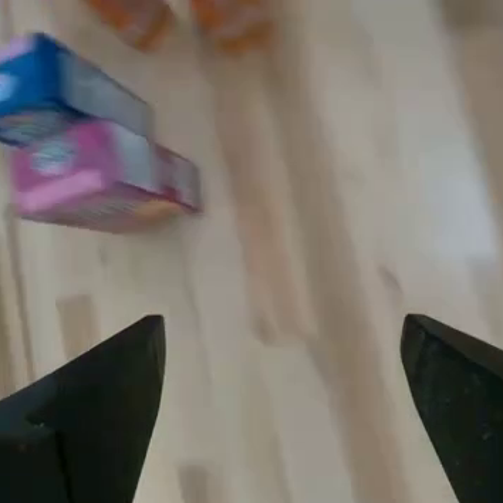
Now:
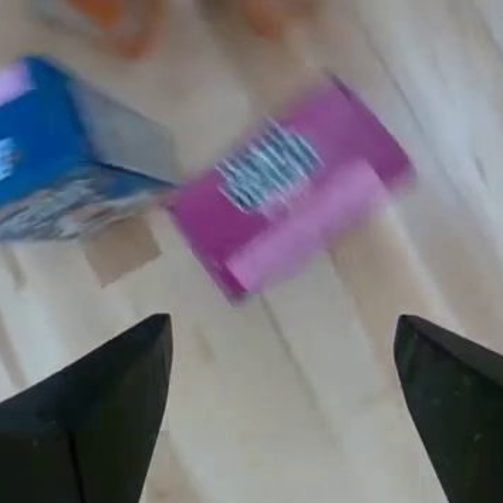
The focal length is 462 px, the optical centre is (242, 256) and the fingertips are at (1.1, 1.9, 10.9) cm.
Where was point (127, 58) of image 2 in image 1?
[140, 52]
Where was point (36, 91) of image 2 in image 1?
[33, 52]
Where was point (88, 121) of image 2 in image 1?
[66, 77]
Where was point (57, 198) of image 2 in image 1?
[42, 121]
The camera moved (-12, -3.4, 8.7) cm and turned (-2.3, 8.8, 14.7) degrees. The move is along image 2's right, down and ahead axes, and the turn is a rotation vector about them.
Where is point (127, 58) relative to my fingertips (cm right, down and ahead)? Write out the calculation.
In image 1: (140, 52)
Lens distortion: small
Corrected for the turn = (140, 52) rotated by (2.3, -8.8, -14.7) degrees = (5, 62)
Disparity in x = 5 - 127 = -122 px
Pixels from centre = 5 - 242 = -237 px
Depth = (focal length * move right - pixels from centre * move ahead) / disparity = (462 * (-12) - (-237) * 8.7) / (-122) = (-5544 - (-2061.9)) / (-122) = -3482.1 / (-122) = 28.5 cm
Right of the camera = (x - centre x) * depth / focal length = (127 - 242) * 28.5 / 462 = -7.1 cm
Down from the camera = (y - centre y) * depth / focal length = (58 - 256) * 28.5 / 462 = -12.2 cm
Offset = (right, down, depth) - fingertips = (-7.1, -12.2, 28.5) - (1.1, 1.9, 10.9) = (-8.2, -14.1, 17.6) cm
Is that point where the fingertips would close? no
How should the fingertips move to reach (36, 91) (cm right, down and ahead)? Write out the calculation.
In image 1: (33, 52)
Lens distortion: small
Corrected for the turn = (33, 52) rotated by (2.3, -8.8, -14.7) degrees = (-119, 85)
Disparity in x = -119 - 36 = -155 px
Pixels from centre = -119 - 242 = -361 px
Depth = (focal length * move right - pixels from centre * move ahead) / disparity = (462 * (-12) - (-361) * 8.7) / (-155) = (-5544 - (-3140.7)) / (-155) = -2403.3 / (-155) = 15.5 cm
Right of the camera = (x - centre x) * depth / focal length = (36 - 242) * 15.5 / 462 = -6.9 cm
Down from the camera = (y - centre y) * depth / focal length = (91 - 256) * 15.5 / 462 = -5.5 cm
Offset = (right, down, depth) - fingertips = (-6.9, -5.5, 15.5) - (1.1, 1.9, 10.9) = (-8.0, -7.4, 4.6) cm
Is that point where the fingertips would close? no
